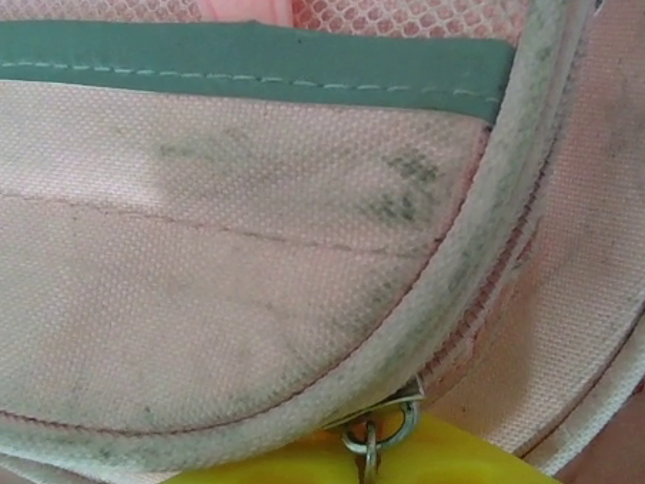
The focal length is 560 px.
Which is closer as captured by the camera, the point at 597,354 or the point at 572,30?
the point at 572,30

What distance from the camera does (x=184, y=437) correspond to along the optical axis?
0.074 meters

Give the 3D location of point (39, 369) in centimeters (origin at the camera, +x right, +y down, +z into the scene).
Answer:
(-4.0, 1.8, 8.2)

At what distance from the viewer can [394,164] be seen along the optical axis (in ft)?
0.232

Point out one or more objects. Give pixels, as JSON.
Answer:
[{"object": "zip ring", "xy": [363, 447]}]

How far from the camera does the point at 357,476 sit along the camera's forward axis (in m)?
0.070

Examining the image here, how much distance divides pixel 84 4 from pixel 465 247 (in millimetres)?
69

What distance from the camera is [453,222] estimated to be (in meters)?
0.070

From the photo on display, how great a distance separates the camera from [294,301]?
7.5cm

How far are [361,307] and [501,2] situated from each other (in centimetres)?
4.3

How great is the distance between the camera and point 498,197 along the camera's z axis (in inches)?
2.67

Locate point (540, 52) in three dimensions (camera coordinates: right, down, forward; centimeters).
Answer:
(2.7, -2.3, 6.6)

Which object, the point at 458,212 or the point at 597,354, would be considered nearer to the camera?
the point at 458,212

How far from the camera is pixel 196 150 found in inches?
3.10

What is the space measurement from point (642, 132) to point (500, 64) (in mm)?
38

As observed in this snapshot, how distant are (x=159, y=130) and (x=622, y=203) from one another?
2.94 inches

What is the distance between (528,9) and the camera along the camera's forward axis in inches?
2.64
